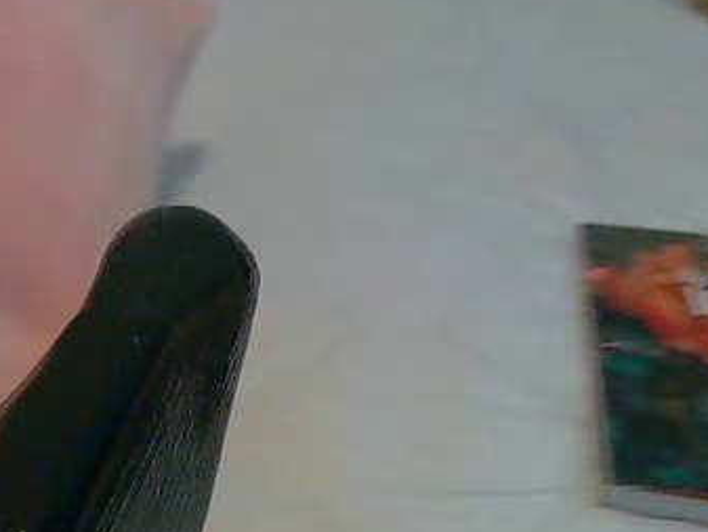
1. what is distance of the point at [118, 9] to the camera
12.4 in
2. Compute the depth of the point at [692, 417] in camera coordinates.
13.4 in
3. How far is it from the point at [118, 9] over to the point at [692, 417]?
10.7 in
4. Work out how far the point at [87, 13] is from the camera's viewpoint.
11.8 in
